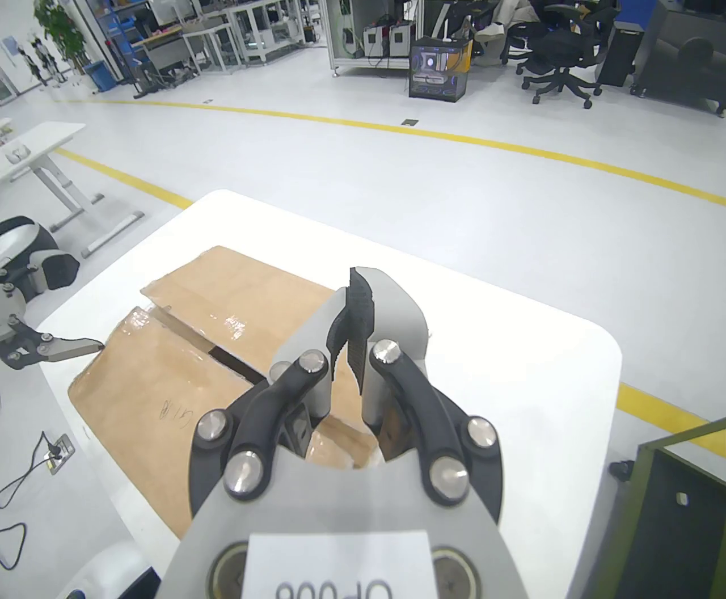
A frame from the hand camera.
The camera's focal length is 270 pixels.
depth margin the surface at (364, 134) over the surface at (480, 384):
1.8 meters.
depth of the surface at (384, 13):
2.7 meters.
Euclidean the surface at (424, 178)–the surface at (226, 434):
1.8 meters.
